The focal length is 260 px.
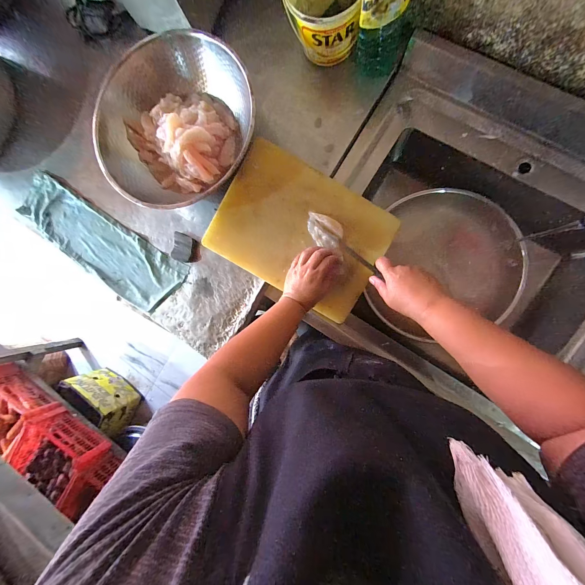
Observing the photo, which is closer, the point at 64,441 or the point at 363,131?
the point at 363,131

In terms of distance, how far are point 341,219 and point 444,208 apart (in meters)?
0.284

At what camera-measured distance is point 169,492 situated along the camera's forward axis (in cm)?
18.5

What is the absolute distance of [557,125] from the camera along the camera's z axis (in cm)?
50.0

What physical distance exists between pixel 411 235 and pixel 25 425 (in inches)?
64.32

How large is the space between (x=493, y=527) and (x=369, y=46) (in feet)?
2.285

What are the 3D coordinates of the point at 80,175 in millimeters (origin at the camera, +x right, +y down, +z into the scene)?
(-560, -310, 690)

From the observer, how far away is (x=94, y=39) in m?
0.693

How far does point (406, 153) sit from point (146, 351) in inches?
64.40

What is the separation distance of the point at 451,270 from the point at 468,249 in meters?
0.061

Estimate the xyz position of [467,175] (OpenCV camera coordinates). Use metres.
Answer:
(0.420, -0.282, 0.626)

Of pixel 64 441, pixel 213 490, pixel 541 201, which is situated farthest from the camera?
pixel 64 441

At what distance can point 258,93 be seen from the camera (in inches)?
23.53

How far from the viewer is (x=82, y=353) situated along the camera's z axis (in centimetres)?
161.5

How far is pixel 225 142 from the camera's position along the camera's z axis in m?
0.582

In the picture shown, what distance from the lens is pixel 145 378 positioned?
155.0 centimetres

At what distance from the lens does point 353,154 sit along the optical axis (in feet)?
1.862

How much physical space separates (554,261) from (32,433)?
1956mm

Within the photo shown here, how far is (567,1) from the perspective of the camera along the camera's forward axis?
375 mm

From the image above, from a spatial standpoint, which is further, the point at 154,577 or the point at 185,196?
the point at 185,196

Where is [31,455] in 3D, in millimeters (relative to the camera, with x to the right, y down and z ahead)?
(-1147, 718, 1145)

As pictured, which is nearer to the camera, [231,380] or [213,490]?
[213,490]

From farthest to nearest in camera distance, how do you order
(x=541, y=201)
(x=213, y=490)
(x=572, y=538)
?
1. (x=541, y=201)
2. (x=213, y=490)
3. (x=572, y=538)
